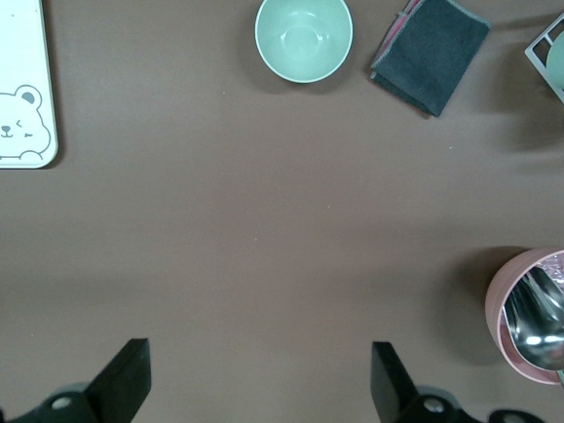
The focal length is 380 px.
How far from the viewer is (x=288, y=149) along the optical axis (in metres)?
0.538

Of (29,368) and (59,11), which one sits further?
(29,368)

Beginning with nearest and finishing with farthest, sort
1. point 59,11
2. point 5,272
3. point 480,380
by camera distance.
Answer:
point 59,11, point 5,272, point 480,380

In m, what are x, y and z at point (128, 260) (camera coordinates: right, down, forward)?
(-0.228, 0.073, 0.561)

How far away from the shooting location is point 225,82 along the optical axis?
51.9cm

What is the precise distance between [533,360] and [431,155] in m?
0.320

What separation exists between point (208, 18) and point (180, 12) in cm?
3.8

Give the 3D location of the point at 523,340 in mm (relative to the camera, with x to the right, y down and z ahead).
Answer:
(347, 185, 528)

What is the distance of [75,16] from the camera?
1.640 ft

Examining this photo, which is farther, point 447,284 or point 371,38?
point 447,284

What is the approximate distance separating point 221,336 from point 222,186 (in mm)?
234

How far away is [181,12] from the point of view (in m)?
0.502

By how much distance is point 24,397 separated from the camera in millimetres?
596

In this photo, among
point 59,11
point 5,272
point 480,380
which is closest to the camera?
point 59,11

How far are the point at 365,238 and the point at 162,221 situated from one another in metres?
0.301

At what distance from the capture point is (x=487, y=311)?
1.765 ft

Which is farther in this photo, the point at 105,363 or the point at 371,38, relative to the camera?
the point at 105,363

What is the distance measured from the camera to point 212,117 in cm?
52.7

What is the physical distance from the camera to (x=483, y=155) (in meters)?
0.545

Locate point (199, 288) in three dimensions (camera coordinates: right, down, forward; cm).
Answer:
(-12.5, 11.6, 57.1)

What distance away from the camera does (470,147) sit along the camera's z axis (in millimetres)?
543

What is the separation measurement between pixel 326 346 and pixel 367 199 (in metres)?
0.241

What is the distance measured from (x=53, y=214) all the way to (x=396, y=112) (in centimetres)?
51.5
